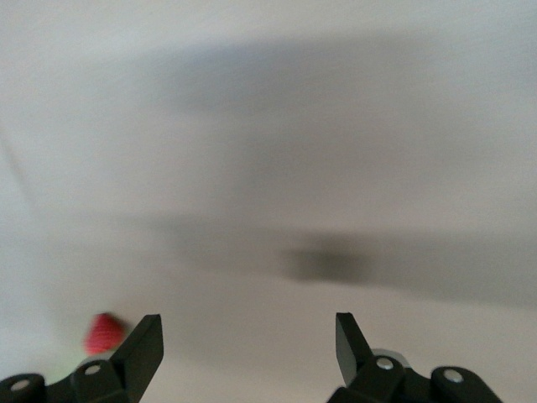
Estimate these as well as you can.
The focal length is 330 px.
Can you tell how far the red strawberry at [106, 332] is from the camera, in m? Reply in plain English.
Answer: It's 0.287m away.
